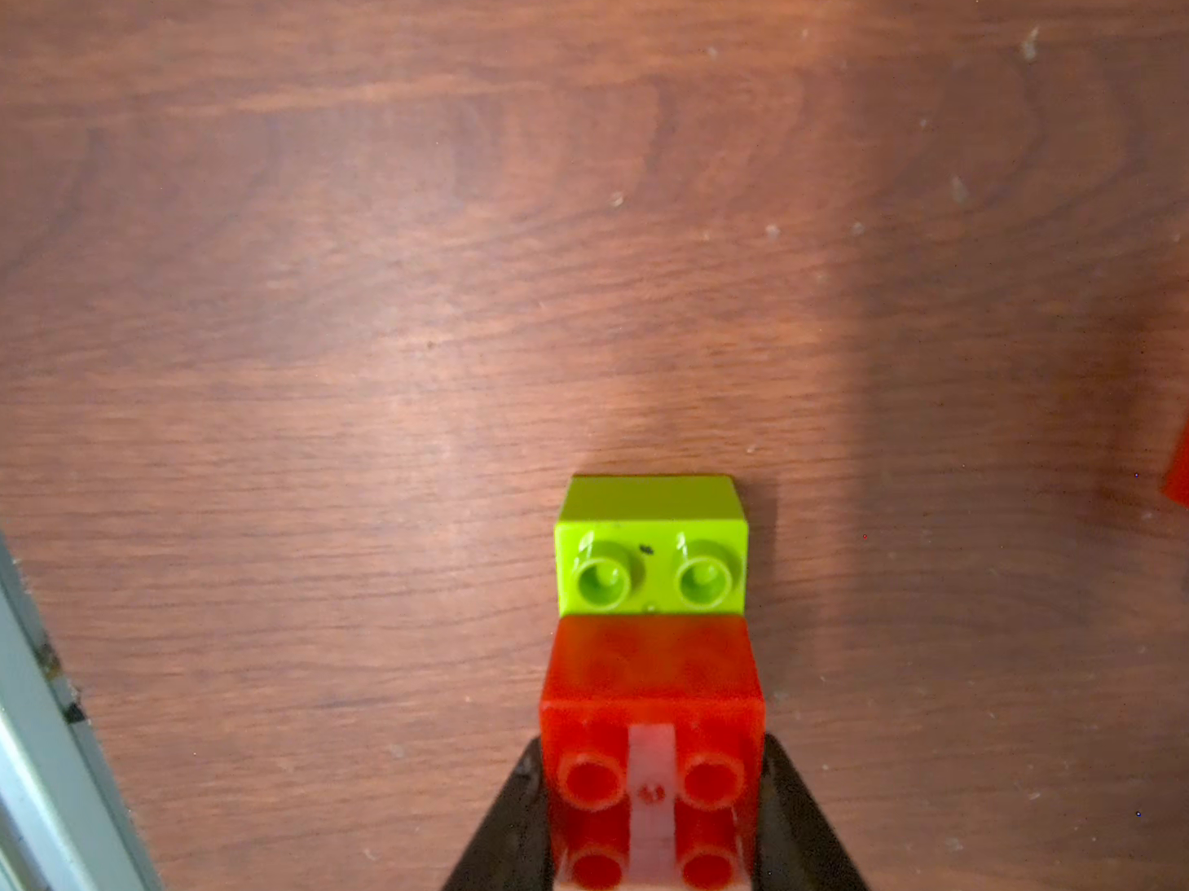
- I need the width of the lime green brick at (649, 534).
A: 0.032 metres B: 0.048 metres C: 0.072 metres
- A: 0.032 metres
- I'd like the distance from the camera to the lime green brick at (649, 534).
A: 0.356 metres B: 0.180 metres C: 0.091 metres D: 0.046 metres
- C: 0.091 metres
